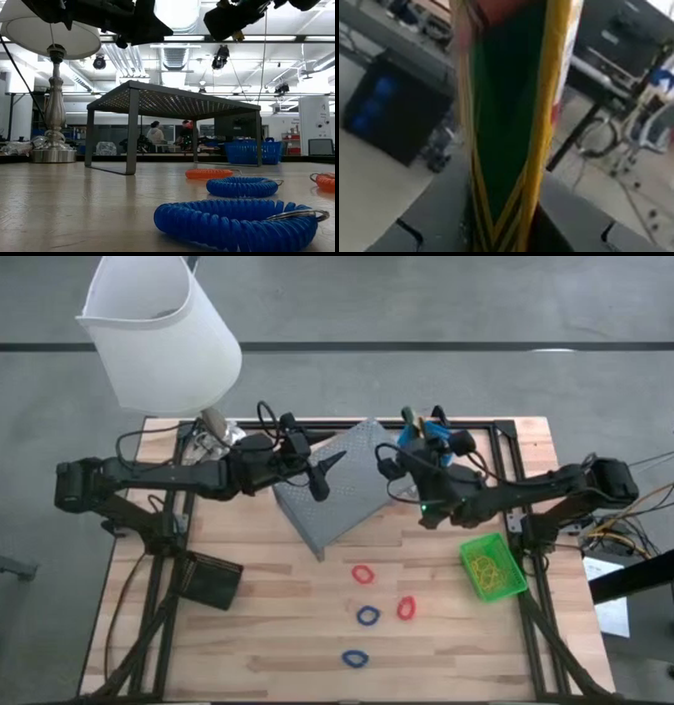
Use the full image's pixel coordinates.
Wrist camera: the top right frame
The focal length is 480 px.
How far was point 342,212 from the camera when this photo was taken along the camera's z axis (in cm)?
207.8

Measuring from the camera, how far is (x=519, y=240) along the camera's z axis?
0.277 ft

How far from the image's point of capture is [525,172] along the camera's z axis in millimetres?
78

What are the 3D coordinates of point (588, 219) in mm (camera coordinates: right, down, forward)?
(13, 15, 79)

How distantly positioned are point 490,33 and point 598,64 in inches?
125.10

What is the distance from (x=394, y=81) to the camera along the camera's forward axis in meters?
2.58

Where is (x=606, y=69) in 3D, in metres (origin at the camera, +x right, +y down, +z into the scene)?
(0.628, -0.367, 3.175)

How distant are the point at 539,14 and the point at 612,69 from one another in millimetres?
3191

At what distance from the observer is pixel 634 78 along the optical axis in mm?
3160

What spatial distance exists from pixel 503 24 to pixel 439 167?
3034 mm

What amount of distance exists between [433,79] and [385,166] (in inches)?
21.56

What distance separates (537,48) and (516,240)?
34mm

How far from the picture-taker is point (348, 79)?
3.25 meters

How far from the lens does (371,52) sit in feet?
10.08

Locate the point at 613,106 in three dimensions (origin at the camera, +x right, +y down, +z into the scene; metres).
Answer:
(0.710, -0.135, 3.360)

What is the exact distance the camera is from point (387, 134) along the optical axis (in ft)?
8.87

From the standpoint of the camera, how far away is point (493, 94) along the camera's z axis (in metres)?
0.07
